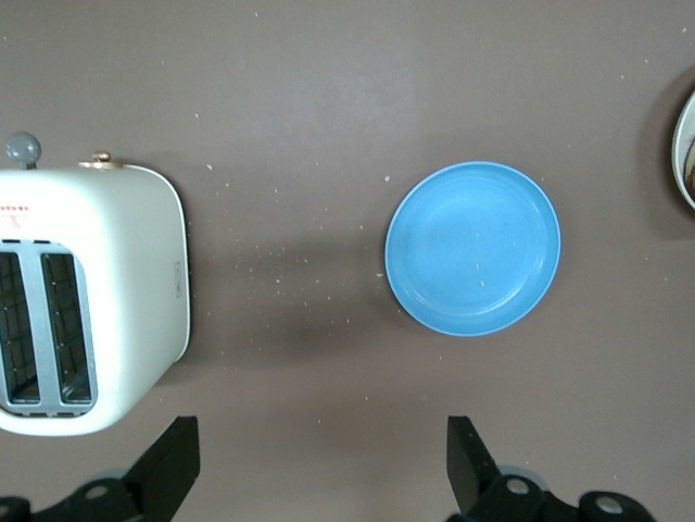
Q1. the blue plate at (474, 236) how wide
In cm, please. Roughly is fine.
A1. 20 centimeters

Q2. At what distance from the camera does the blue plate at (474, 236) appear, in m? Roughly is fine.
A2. 0.48 meters

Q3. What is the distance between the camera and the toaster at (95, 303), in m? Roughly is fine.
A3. 0.32 meters

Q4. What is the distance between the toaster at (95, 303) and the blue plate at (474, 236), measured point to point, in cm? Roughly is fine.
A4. 38 centimeters

